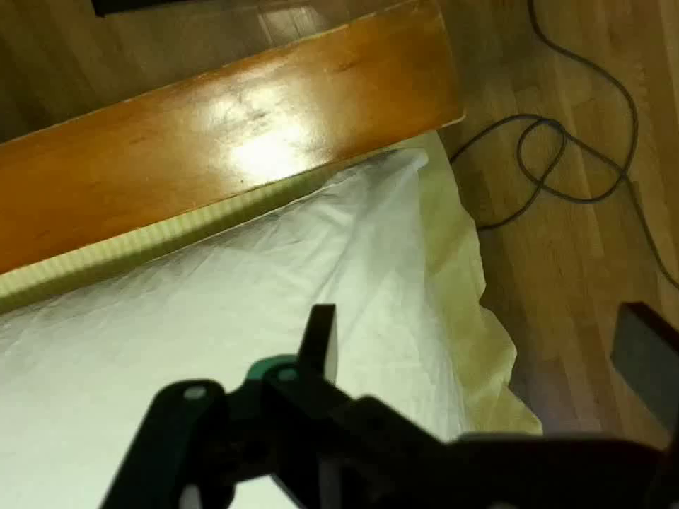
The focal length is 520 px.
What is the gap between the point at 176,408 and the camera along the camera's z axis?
105mm

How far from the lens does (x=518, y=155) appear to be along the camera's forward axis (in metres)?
1.196

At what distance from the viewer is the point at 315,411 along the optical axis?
9.9cm

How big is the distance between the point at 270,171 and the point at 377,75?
80mm

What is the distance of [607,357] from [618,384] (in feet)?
0.336

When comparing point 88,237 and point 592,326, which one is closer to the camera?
point 88,237

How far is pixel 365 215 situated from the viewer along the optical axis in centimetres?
30.5

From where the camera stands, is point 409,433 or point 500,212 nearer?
point 409,433

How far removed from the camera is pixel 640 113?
1.151m

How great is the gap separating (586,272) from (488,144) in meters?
0.429

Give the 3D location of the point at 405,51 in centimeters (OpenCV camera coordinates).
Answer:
(3.6, -11.1, 28.2)

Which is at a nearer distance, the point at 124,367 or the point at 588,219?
the point at 124,367

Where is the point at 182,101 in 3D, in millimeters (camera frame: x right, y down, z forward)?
(-83, -82, 285)

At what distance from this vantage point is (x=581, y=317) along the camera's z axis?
1.334 m

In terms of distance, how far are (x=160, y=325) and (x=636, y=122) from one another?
1.208 m

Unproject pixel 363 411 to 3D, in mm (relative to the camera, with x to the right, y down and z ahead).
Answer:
(5, 29, 94)

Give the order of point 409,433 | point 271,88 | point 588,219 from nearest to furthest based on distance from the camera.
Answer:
point 409,433 → point 271,88 → point 588,219

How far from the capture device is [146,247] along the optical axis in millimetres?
395

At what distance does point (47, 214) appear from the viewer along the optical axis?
1.005 ft

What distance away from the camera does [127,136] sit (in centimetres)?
29.1

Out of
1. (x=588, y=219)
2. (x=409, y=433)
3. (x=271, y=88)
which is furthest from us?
(x=588, y=219)

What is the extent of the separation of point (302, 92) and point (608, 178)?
1.140 metres

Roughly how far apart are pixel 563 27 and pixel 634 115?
0.872 ft
